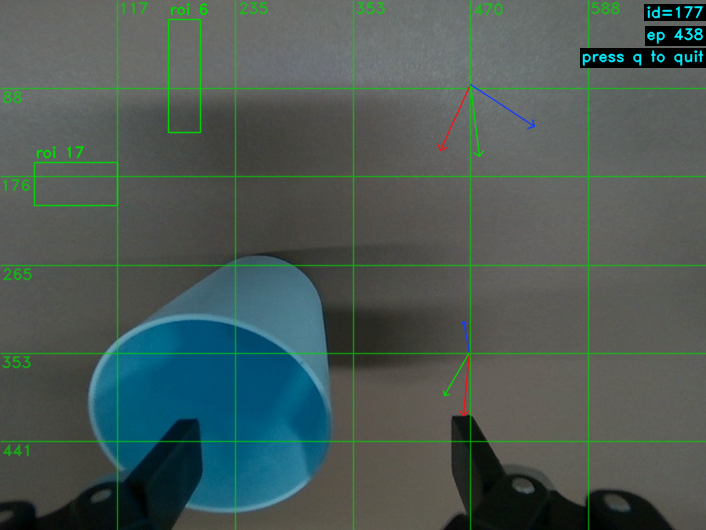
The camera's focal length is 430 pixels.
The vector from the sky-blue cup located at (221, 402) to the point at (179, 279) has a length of 6 centimeters.
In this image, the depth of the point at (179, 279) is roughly 21 centimeters.
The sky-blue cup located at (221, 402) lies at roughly 18 centimeters from the camera.
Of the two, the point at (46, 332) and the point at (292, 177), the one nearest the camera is the point at (292, 177).
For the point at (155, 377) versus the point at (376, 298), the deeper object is the point at (376, 298).
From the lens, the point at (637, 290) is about 21 centimeters away.
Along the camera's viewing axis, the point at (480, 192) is 19 centimeters out.
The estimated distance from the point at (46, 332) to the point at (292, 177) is 15 centimeters.
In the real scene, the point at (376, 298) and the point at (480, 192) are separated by 7 centimeters, point to point.
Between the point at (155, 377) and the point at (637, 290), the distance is 22 centimeters.
